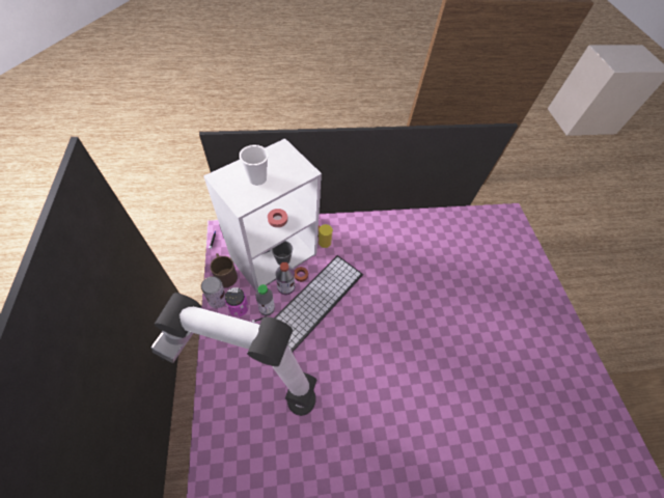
The cup at pixel (254,170) or the keyboard at pixel (317,299): which one is farther away from the camera? Answer in a sentence. Answer: That's the keyboard.
The spot at pixel (317,274) or the bottle at pixel (265,300): which one is farther away from the camera? Answer in a sentence. Answer: That's the spot at pixel (317,274).
The spot at pixel (422,117) or the spot at pixel (474,158): which one is farther away from the camera? Answer in a sentence. Answer: That's the spot at pixel (422,117).
